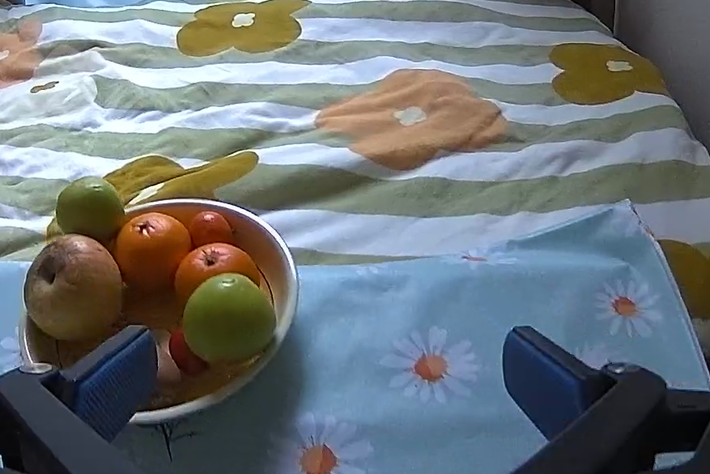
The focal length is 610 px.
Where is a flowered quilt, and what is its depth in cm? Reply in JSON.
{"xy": [387, 122], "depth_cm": 91.8}
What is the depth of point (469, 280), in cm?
43.6
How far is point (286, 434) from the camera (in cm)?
34.9
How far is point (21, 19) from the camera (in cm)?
134.6
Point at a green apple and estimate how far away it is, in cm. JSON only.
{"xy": [229, 320], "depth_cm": 34.3}
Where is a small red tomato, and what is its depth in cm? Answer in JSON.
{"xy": [206, 228], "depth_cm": 44.8}
